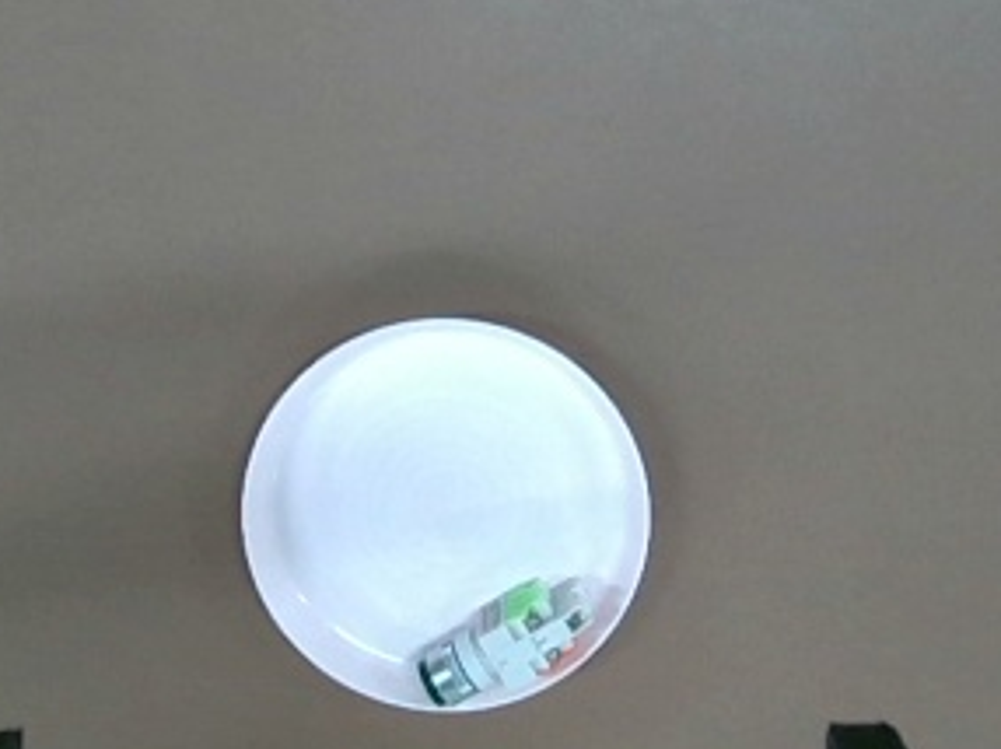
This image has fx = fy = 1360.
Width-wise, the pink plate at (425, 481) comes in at 0.184 m.
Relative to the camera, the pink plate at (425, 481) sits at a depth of 0.622 m.
